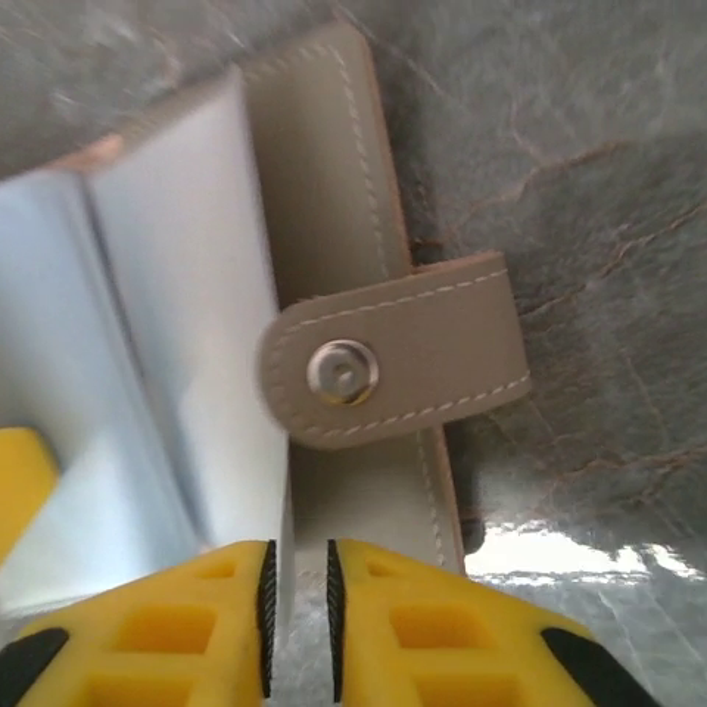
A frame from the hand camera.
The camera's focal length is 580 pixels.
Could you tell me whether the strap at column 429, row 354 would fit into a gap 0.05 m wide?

yes

